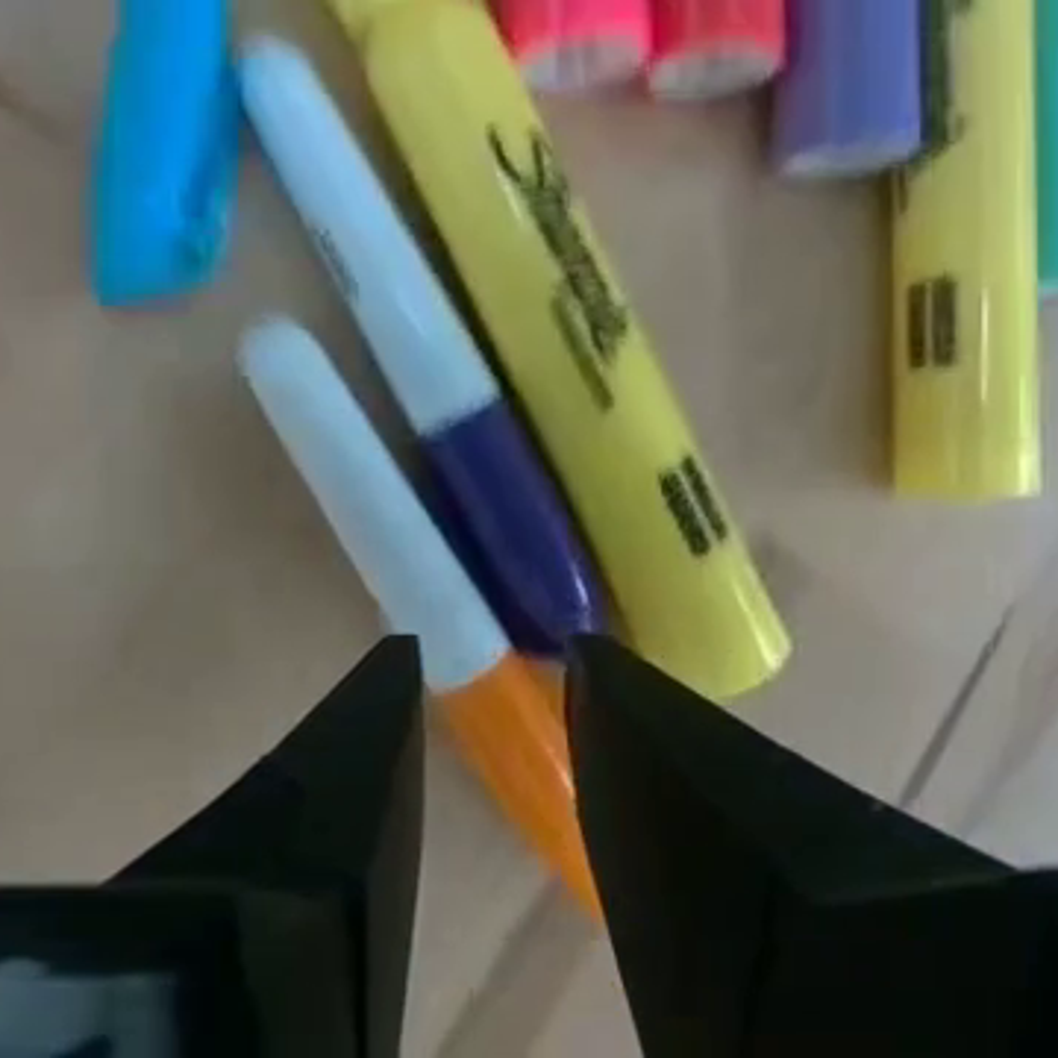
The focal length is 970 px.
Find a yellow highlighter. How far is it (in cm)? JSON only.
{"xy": [442, 74], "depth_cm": 11.6}
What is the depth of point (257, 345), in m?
0.12
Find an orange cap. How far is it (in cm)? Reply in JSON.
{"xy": [501, 709], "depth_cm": 12.3}
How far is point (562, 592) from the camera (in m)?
0.12
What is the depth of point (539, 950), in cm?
13.9
